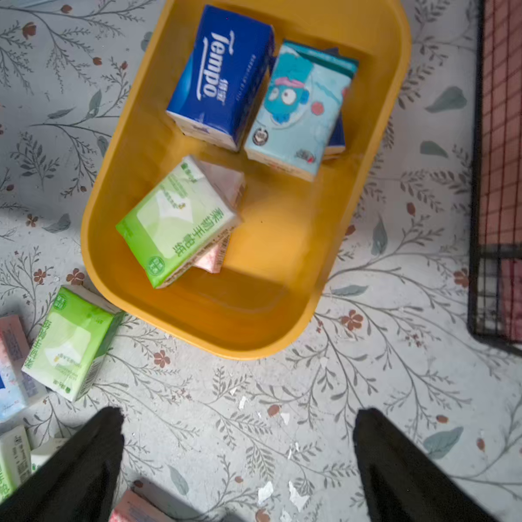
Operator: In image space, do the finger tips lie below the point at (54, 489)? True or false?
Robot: false
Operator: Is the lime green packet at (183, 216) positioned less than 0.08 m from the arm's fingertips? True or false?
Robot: false
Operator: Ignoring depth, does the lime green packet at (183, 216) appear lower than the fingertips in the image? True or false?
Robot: false
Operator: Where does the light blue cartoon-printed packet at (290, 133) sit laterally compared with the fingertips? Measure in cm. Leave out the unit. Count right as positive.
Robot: 3
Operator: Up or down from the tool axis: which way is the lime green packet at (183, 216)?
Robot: up
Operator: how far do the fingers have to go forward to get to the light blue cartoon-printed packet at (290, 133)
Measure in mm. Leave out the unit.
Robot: 143
